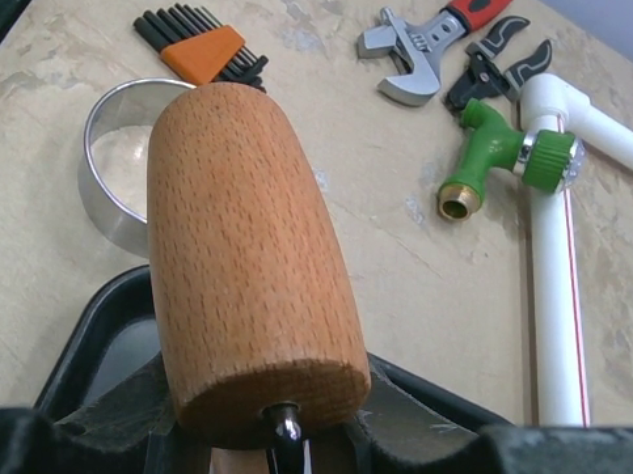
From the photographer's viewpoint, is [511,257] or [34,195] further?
[511,257]

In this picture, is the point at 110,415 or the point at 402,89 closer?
the point at 110,415

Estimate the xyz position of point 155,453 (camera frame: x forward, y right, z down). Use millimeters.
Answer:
(64, -18, 25)

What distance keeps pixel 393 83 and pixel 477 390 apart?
7.92 inches

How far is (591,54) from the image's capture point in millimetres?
582

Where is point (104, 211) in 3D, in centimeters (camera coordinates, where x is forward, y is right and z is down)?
(23.8, -9.1, -1.1)

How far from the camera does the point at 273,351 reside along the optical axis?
68 millimetres

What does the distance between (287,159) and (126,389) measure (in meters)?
0.04

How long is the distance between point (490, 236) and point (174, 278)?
0.34 meters

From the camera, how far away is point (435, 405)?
10.94 inches

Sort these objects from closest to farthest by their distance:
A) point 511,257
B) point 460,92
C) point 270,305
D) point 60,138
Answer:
point 270,305
point 60,138
point 511,257
point 460,92

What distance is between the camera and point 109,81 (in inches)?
11.38

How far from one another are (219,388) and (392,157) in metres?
0.32

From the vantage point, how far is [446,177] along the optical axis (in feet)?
1.27

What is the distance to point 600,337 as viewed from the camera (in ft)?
1.30

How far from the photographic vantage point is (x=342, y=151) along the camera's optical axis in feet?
1.16

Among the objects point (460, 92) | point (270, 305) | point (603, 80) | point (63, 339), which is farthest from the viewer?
point (603, 80)

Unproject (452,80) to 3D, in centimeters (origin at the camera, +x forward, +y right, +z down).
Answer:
(44.1, 10.3, -11.9)

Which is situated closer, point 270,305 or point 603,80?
point 270,305

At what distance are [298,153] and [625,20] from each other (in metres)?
0.69

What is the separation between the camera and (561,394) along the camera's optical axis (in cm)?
31.9

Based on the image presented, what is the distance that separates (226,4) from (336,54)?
0.08 meters

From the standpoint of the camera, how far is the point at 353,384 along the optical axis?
0.247 ft
